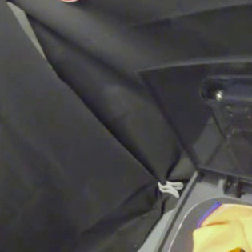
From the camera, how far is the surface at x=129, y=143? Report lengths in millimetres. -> 1180 mm
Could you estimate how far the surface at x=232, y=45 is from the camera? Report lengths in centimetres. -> 51.9 cm
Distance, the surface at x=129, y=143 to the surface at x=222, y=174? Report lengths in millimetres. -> 826 mm
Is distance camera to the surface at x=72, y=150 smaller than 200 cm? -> yes
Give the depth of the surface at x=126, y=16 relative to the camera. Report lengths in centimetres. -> 65.1 cm
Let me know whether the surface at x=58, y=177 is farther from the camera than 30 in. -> yes
